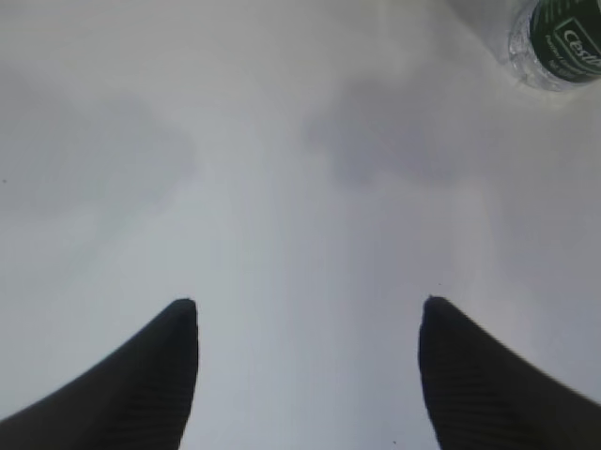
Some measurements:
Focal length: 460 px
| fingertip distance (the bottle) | 21.9 cm |
